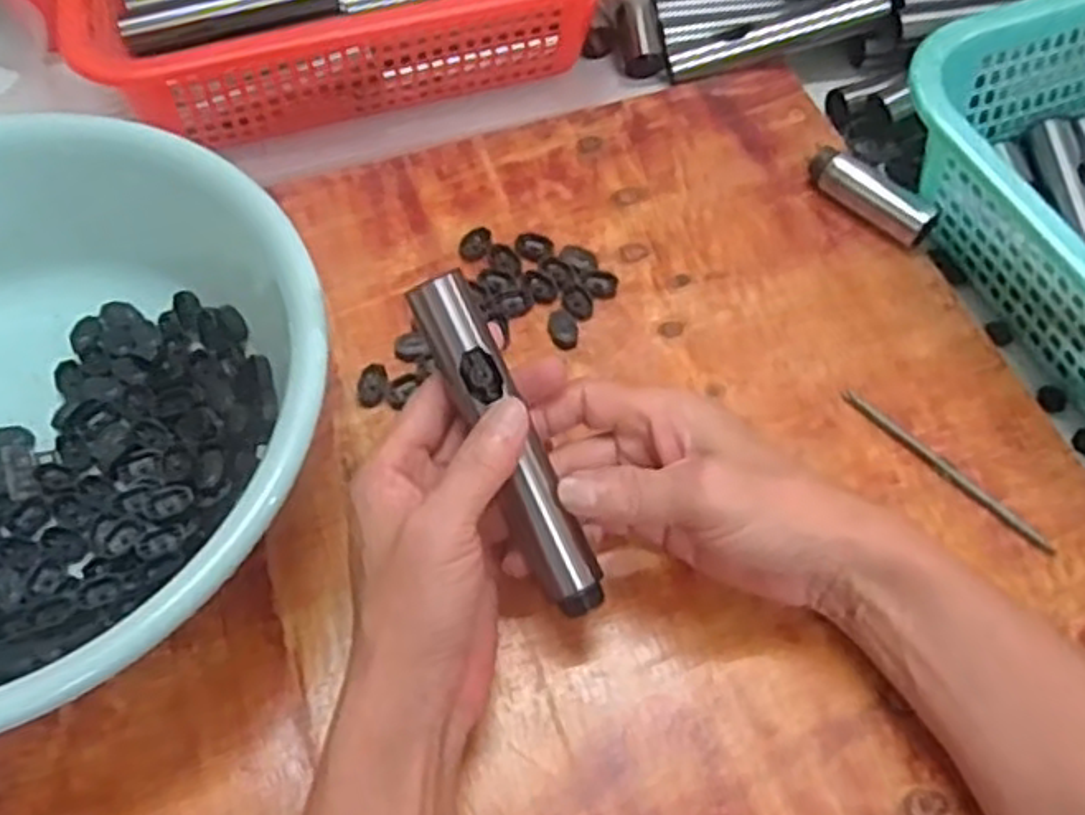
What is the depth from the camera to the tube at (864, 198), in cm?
55.6
